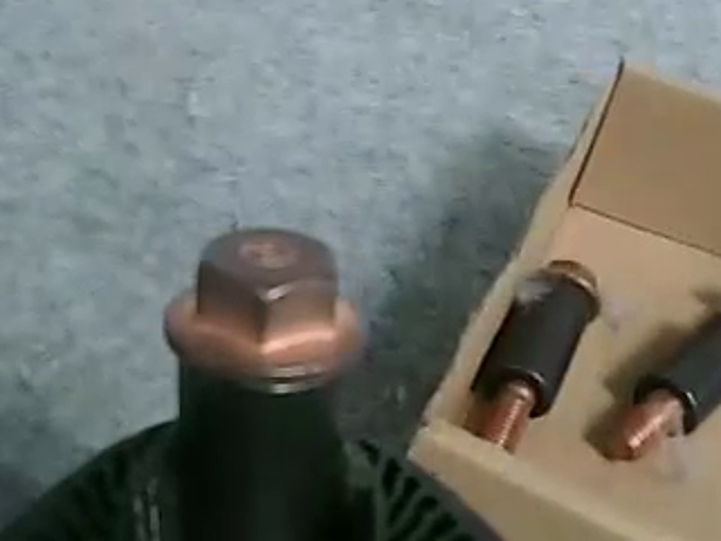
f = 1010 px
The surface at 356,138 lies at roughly 32.5 centimetres from the camera.
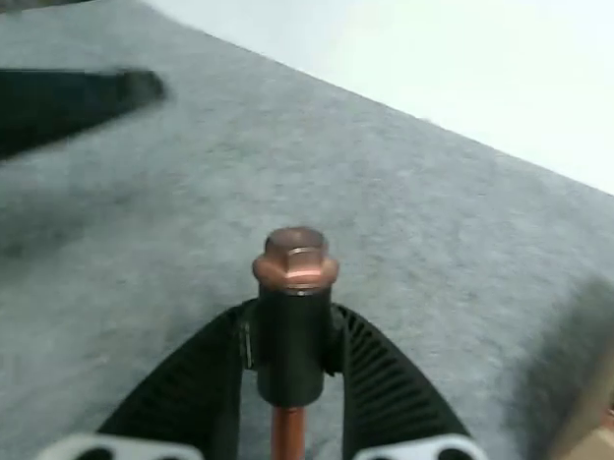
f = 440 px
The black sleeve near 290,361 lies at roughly 11.5 centimetres from the camera.
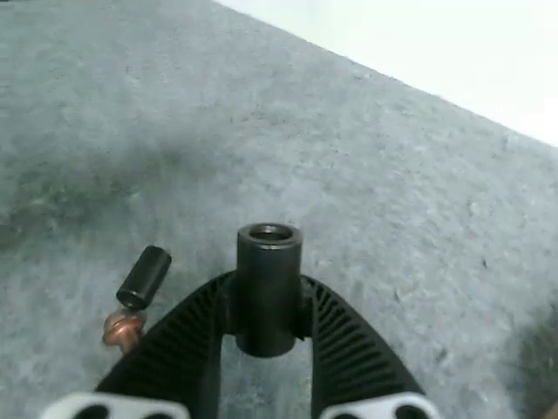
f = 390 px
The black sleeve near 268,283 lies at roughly 10.8 centimetres from the camera.
